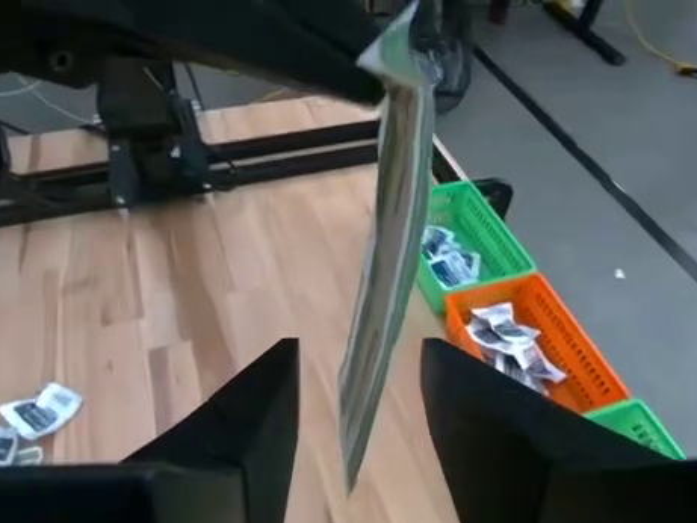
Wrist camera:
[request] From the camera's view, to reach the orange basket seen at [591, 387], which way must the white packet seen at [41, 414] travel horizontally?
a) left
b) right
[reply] b)
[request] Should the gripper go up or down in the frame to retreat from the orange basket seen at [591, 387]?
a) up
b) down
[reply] a)
